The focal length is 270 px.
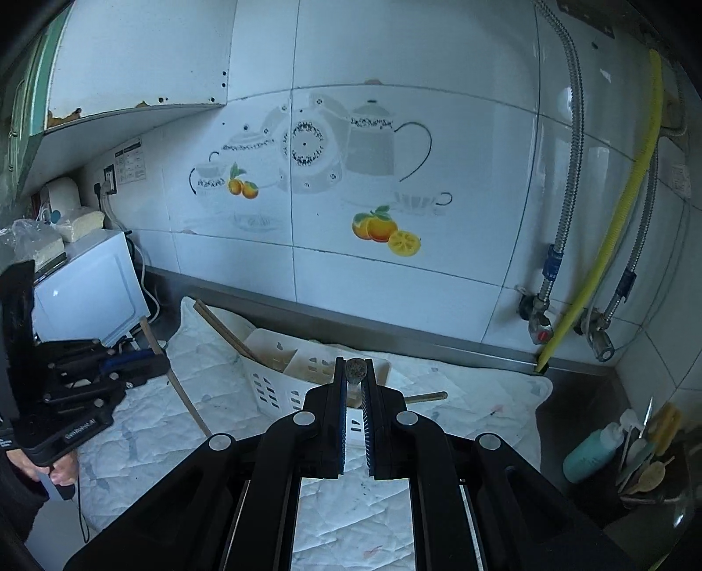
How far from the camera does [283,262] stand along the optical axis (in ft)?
1.472

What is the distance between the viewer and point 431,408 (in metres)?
0.426

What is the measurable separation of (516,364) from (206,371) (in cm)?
56.2

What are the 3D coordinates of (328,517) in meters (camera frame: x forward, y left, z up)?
(0.268, 0.028, -0.286)

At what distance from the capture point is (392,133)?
0.293 m

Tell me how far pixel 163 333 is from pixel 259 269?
1.122 feet

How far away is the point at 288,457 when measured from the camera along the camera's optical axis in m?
0.060

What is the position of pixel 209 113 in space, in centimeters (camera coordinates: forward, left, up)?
(33.5, 24.1, 31.7)

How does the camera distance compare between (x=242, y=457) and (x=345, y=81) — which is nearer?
(x=242, y=457)

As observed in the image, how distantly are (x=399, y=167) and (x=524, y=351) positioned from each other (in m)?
0.357

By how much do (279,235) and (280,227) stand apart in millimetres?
14

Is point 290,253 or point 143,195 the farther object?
point 143,195

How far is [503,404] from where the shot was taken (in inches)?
15.91

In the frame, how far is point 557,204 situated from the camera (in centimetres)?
26.2

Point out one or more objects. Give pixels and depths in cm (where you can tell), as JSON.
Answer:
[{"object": "caddy", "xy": [272, 377], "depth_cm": 32.0}, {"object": "chopstick", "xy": [356, 368]}, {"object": "teal bottle", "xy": [588, 457]}, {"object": "white microwave", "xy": [88, 299]}]

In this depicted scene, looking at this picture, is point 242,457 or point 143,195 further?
point 143,195

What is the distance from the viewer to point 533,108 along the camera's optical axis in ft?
0.692

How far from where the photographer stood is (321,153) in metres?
0.333
